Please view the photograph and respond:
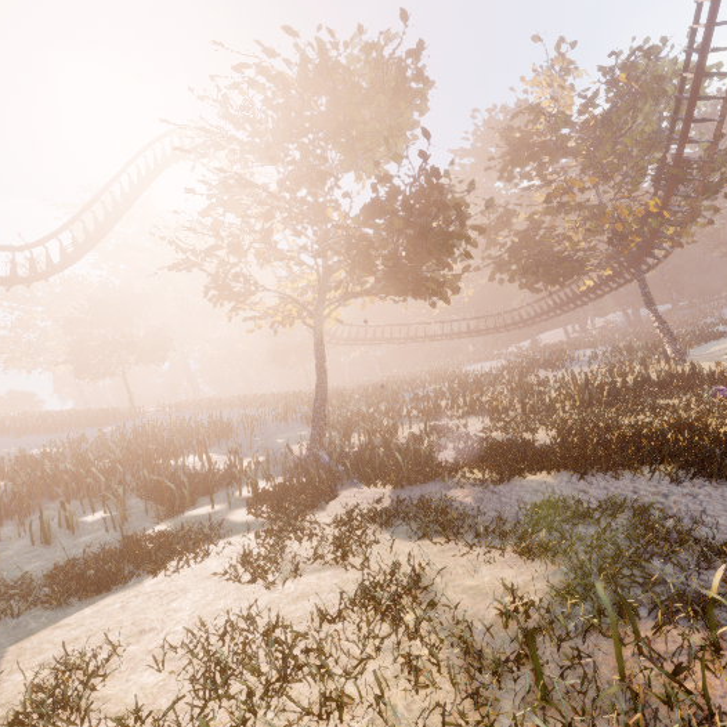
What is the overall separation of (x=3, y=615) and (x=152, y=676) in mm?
4576

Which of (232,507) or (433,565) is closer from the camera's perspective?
(433,565)

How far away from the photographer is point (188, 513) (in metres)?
12.7

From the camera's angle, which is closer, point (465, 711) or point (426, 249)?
point (465, 711)

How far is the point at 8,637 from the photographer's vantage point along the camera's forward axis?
7568 mm

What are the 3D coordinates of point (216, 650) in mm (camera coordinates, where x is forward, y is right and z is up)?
(5994, -1962, -3870)

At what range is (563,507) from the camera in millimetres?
8655

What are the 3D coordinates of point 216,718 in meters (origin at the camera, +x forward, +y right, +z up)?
(4.85, -1.59, -3.88)

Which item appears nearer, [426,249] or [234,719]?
[234,719]

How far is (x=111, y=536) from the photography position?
38.3 feet

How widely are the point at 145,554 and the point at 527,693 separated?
8.07m

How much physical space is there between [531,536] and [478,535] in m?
1.04

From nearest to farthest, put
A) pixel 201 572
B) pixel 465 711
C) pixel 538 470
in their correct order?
pixel 465 711 < pixel 201 572 < pixel 538 470

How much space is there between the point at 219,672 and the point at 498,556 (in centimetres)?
444

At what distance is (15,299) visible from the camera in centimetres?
4750

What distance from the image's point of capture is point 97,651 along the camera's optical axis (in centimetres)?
673

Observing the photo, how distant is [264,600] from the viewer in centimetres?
733

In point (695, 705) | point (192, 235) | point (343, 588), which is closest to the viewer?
point (695, 705)

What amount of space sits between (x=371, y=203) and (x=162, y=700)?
1257cm

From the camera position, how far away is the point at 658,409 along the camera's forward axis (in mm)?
15858

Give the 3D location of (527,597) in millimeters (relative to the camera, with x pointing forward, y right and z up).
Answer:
(5516, 2117, -3014)

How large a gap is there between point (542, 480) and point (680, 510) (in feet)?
11.0

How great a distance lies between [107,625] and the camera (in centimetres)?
745
